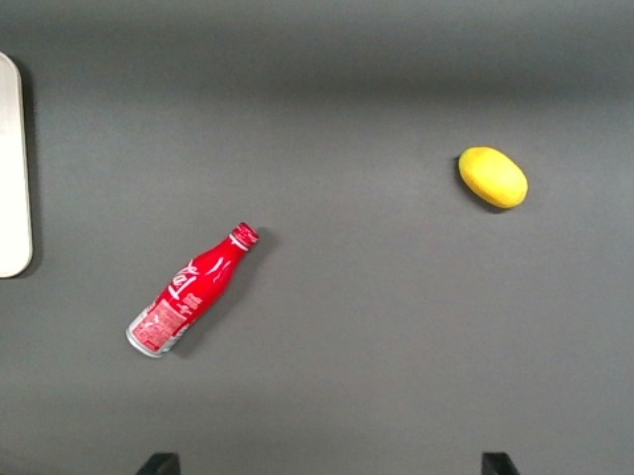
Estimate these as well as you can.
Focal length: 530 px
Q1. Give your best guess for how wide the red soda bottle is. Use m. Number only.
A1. 0.048

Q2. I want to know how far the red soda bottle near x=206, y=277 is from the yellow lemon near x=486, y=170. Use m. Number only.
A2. 0.308

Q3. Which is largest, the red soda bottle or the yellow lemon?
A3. red soda bottle

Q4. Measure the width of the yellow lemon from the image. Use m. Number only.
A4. 0.047

